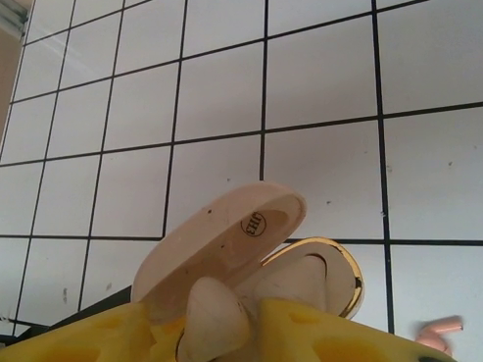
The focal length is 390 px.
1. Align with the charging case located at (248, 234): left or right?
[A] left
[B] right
[B]
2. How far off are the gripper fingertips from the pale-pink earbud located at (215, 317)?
3mm
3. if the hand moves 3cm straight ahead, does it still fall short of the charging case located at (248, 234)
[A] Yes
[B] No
[B]
